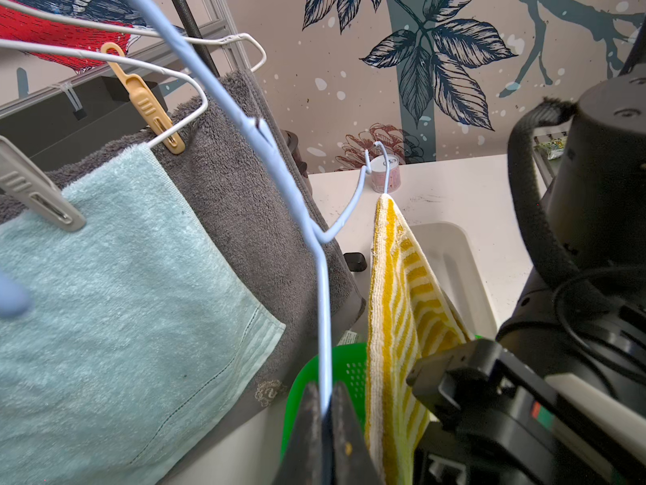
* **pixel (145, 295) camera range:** 23cm
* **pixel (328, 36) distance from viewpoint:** 65cm
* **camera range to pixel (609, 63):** 55cm
